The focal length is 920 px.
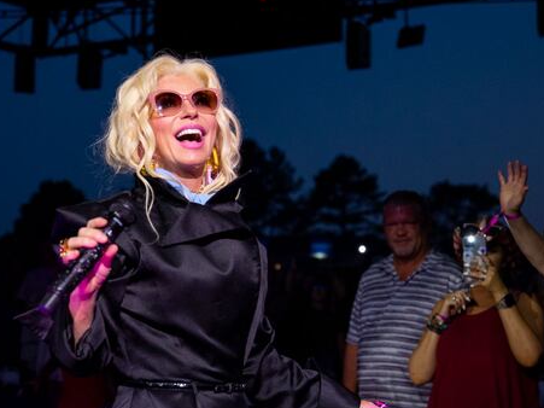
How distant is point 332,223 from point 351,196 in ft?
7.56

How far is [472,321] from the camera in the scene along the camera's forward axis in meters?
4.10

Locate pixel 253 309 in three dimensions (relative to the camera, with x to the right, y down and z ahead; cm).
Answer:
(-4, 25, 222)

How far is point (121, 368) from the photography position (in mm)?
2042

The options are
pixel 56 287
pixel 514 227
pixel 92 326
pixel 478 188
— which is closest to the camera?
pixel 56 287

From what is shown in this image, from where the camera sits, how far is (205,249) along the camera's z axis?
215 cm

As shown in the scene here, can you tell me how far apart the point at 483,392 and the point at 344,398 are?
1817 mm

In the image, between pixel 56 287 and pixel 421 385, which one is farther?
pixel 421 385

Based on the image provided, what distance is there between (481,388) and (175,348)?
7.31 feet

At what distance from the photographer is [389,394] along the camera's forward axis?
14.6 ft

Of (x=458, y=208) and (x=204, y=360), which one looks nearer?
(x=204, y=360)

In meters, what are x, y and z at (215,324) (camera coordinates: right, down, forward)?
(-0.13, 0.27, 2.09)

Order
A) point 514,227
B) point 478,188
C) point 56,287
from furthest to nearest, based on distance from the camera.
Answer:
point 478,188 → point 514,227 → point 56,287

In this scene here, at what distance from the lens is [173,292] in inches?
80.8

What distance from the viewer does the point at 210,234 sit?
7.05 ft

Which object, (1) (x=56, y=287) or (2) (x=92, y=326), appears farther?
(2) (x=92, y=326)

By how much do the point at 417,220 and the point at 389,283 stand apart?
1.15ft

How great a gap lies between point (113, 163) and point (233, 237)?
43cm

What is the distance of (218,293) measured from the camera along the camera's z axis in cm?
211

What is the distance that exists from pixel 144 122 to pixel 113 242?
0.72 meters

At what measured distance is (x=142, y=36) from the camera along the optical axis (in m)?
13.8

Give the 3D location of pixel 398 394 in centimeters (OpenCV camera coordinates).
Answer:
(61, 92, 444)

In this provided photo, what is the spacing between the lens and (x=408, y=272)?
4663 millimetres
